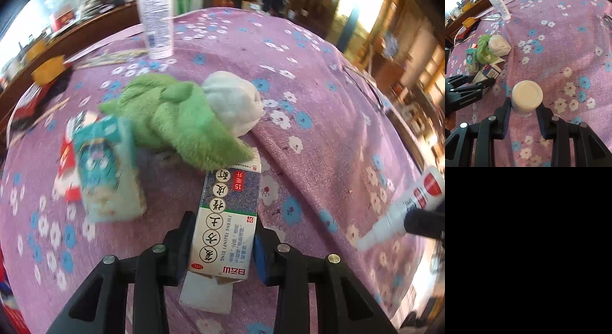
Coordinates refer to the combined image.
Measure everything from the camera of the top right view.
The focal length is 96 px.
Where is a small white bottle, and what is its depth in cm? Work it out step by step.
Location: (526, 95)
Edge pixels: (515, 85), (535, 109)
Size in the image = √((535 - 515)² + (109 - 85)²) = 31 px
Physical size ≈ 3.4 cm
Depth = focal length · physical size / size in the image = 96 · 3.4 / 31 = 10.5 cm
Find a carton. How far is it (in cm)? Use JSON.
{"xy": [480, 77], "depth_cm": 22.2}
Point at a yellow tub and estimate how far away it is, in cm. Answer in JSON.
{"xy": [468, 22], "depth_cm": 40.6}
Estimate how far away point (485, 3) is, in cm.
62.2
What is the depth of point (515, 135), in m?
0.150
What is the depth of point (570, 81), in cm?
16.8
